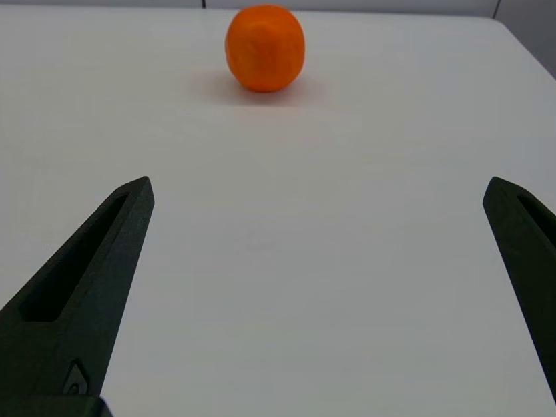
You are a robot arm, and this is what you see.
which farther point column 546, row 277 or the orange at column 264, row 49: orange at column 264, row 49
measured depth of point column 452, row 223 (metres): 0.290
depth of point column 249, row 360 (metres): 0.212
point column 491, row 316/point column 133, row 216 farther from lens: point column 491, row 316
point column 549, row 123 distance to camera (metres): 0.395
